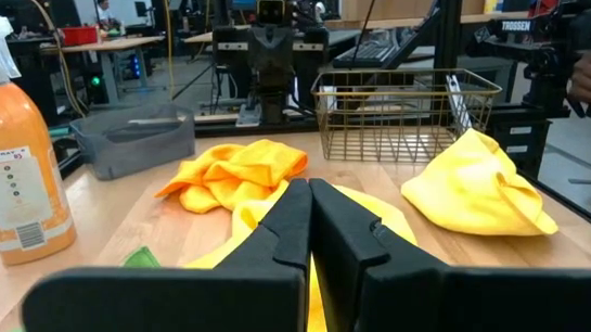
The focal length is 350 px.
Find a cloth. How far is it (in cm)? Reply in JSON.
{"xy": [238, 174], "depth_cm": 48.8}
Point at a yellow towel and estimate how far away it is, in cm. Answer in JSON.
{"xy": [470, 192], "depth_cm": 37.8}
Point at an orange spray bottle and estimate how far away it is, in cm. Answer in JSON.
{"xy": [2, 127], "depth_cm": 34.7}
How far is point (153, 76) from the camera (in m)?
5.60
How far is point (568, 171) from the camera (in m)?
2.29
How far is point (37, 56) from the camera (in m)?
3.98
